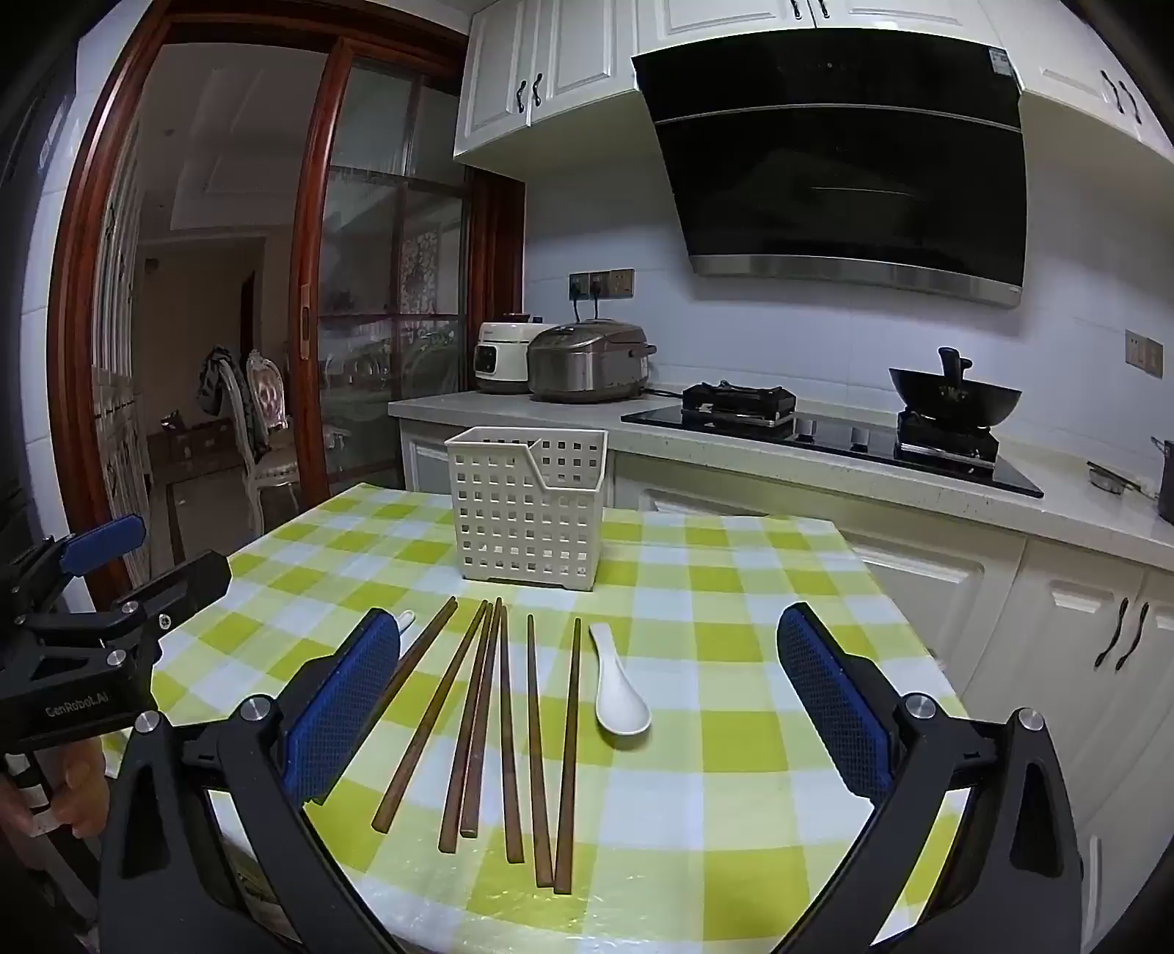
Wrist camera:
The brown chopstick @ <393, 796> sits 20.1 cm from the camera.
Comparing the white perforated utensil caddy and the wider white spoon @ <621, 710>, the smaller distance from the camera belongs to the wider white spoon.
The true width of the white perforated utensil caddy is 14.7 cm.
